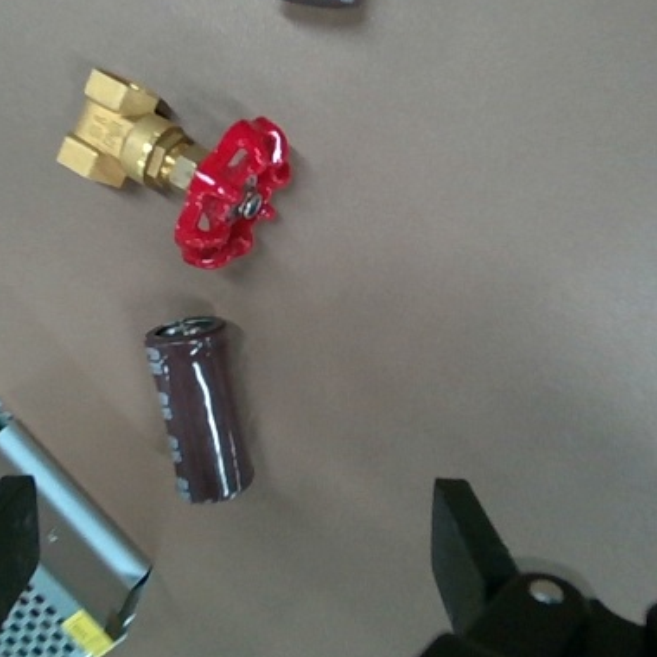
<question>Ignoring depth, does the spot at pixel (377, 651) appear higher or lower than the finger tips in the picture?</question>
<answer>lower</answer>
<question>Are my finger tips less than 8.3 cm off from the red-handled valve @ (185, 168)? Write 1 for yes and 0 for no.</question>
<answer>0</answer>
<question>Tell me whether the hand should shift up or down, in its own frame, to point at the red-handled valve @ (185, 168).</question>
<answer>up</answer>
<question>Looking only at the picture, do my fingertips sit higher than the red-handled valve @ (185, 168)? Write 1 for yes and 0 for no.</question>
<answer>0</answer>
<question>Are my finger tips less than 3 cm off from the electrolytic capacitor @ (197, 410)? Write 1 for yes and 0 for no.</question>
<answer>0</answer>
